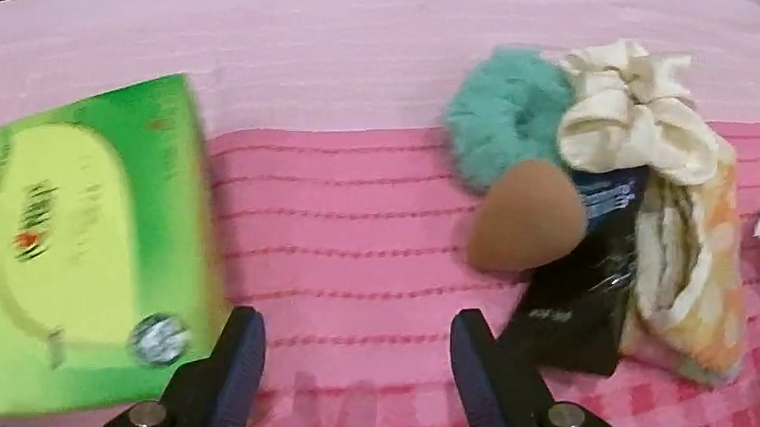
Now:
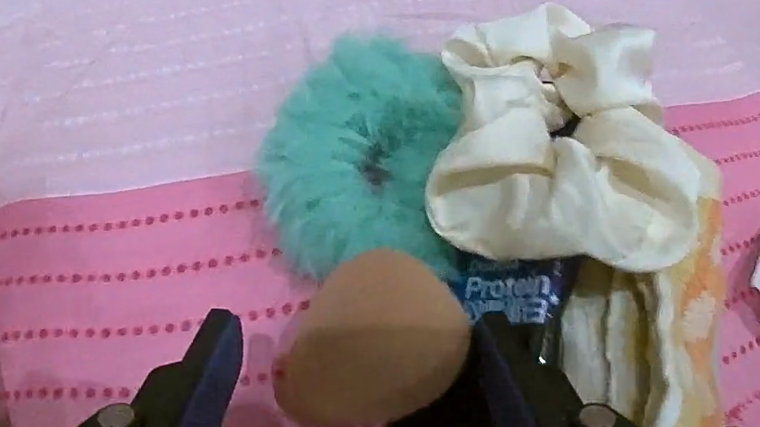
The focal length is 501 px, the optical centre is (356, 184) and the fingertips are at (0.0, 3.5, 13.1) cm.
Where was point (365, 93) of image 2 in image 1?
[517, 79]
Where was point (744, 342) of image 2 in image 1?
[753, 277]
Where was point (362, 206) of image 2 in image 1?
[517, 144]
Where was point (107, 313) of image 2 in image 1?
[330, 204]
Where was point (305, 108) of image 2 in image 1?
[481, 83]
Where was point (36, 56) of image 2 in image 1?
[238, 36]
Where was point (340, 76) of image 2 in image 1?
[502, 67]
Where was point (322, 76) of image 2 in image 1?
[491, 66]
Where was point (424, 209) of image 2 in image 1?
[555, 147]
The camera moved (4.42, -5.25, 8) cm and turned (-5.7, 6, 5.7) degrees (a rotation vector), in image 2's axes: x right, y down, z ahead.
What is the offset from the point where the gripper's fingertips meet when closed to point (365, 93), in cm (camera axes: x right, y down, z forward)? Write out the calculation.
Match in image 1: (517, 79)
Lens distortion: too large to triangulate
Depth ≈ 15.1 cm
Right of the camera = (x − centre x) × depth / focal length = (365 − 356) × 15.1 / 501 = 0.3 cm
Down from the camera = (y − centre y) × depth / focal length = (93 − 184) × 15.1 / 501 = -2.7 cm
From the fingertips = (right, down, depth) − fingertips = (0.3, -2.7, 15.1) − (0.0, 3.5, 13.1) = (0.3, -6.2, 2.0) cm
Between the fingers? no
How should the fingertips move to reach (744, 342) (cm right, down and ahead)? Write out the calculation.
Match in image 1: (753, 277)
Lens distortion: too large to triangulate
Depth ≈ 14.1 cm
Right of the camera ≈ 14.8 cm
Down from the camera ≈ 6.0 cm
From the fingertips = (right, down, depth) − fingertips = (14.8, 6.0, 14.1) − (0.0, 3.5, 13.1) = (14.8, 2.5, 1.0) cm
Between the fingers? no
